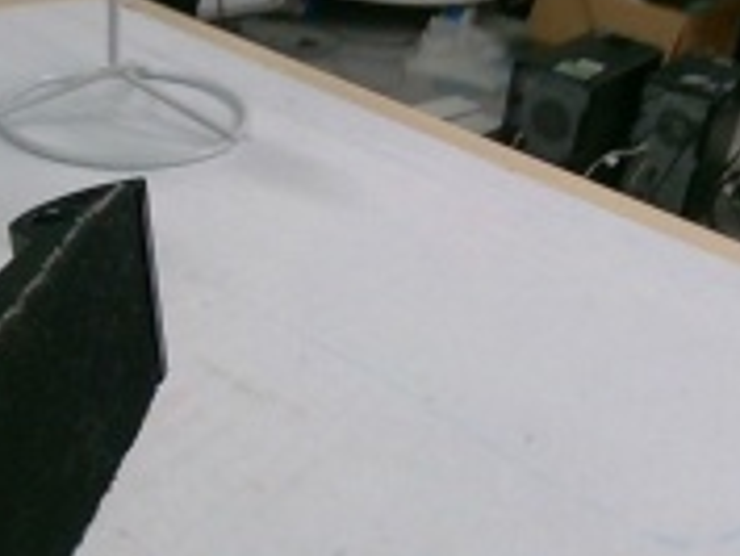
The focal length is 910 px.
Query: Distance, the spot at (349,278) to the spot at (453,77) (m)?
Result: I'd say 2.343m.
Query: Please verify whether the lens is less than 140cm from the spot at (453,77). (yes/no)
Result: No
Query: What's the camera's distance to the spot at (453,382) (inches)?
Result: About 13.5in from the camera.
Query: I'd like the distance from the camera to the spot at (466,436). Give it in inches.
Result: 12.5in.
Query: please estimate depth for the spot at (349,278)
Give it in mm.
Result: Maybe 397mm.
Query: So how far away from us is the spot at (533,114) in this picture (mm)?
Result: The spot at (533,114) sits about 1696mm away.
